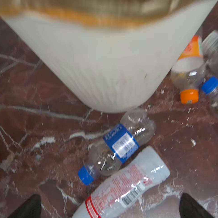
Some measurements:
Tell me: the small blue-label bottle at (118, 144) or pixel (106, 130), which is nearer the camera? The small blue-label bottle at (118, 144), I think.
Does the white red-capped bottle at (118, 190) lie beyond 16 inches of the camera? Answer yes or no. No.
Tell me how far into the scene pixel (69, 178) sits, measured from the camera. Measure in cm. Depth: 29.6 centimetres.
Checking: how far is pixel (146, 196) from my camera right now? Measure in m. Close to 0.277 metres.
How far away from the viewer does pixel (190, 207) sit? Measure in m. Looks like 0.080 metres.
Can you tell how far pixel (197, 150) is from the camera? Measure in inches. It's roughly 11.5 inches from the lens.
